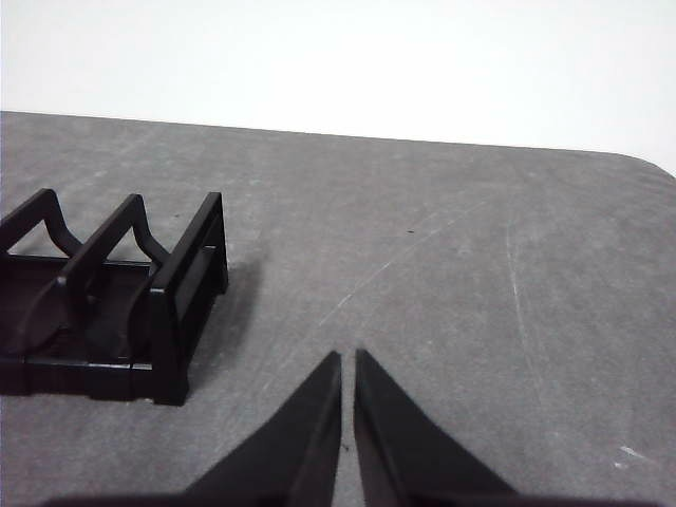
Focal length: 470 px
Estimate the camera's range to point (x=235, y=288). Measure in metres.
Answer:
Looks like 0.366 metres.
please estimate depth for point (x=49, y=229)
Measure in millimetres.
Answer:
The camera is 324 millimetres from point (x=49, y=229).
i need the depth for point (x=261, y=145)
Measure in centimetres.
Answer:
Approximately 65.2 centimetres.
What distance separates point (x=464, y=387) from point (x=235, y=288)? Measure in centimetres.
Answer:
About 18.2 centimetres.
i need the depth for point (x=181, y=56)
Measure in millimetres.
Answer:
672 millimetres.
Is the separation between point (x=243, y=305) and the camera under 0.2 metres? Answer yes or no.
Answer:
No.
